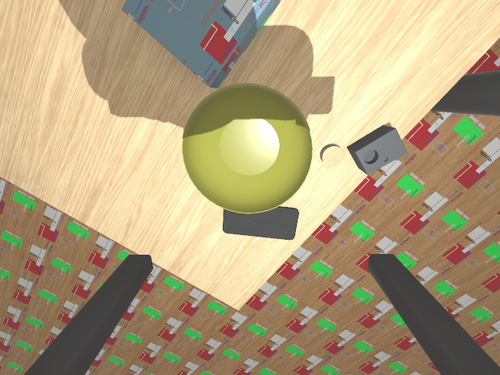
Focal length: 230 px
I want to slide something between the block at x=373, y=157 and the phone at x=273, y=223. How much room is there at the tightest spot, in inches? 5.7
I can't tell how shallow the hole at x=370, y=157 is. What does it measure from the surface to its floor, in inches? 0.5
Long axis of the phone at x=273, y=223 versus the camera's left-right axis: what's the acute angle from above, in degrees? 5
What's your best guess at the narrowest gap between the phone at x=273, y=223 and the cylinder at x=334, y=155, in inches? 4.4
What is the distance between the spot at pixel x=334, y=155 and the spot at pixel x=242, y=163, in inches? 6.8
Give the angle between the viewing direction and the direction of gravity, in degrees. 21
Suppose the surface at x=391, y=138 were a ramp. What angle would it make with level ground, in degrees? 0
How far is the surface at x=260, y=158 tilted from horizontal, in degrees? 0
